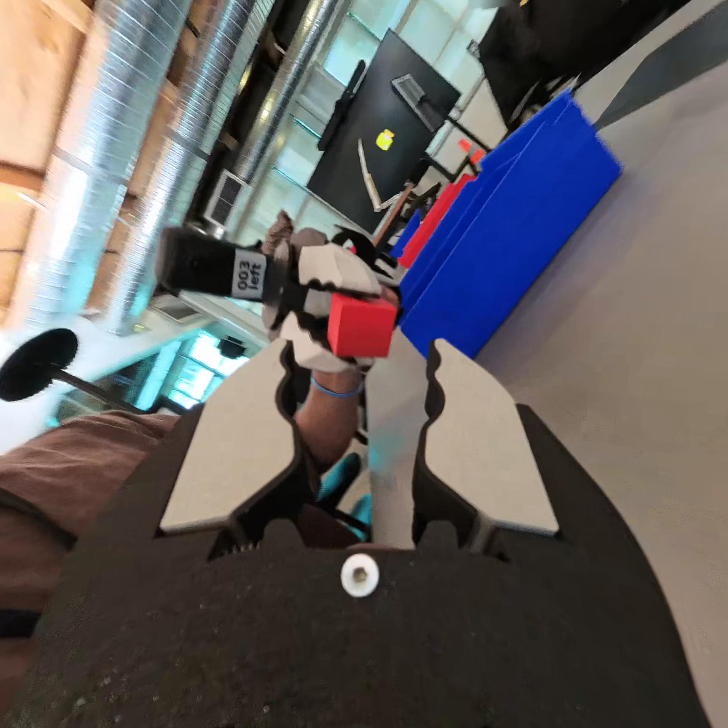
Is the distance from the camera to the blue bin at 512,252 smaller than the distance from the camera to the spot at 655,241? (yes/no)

No.

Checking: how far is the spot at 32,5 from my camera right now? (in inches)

74.9

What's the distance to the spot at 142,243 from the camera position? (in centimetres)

307.5

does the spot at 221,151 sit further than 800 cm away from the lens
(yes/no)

No.

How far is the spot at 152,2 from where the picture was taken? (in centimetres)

193.8

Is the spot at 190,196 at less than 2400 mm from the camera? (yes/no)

No.

